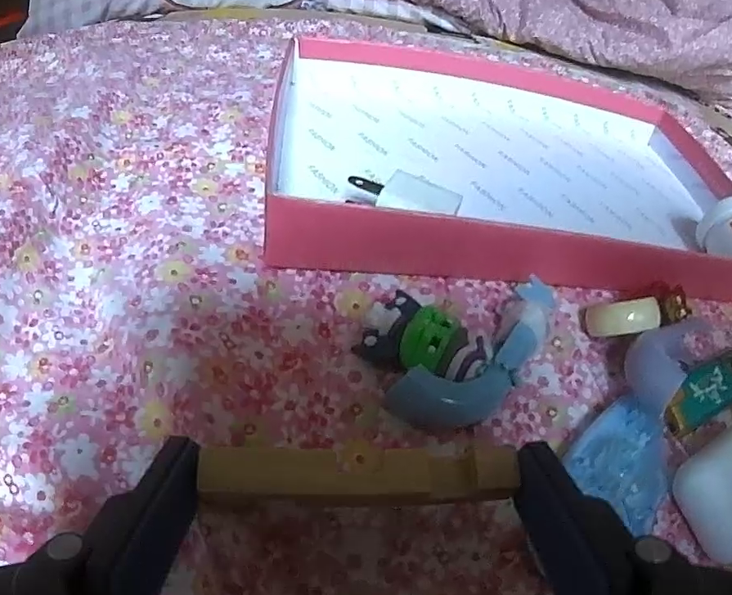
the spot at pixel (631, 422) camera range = 6.0 inches.
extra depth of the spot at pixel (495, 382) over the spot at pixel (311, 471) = 1.6 inches.
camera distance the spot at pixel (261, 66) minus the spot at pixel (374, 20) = -13.1 inches.
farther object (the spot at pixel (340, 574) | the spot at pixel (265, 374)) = The spot at pixel (265, 374).
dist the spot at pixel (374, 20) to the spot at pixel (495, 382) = 27.6 inches.
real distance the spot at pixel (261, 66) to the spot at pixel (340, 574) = 13.9 inches.
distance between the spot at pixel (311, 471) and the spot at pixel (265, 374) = 2.1 inches.
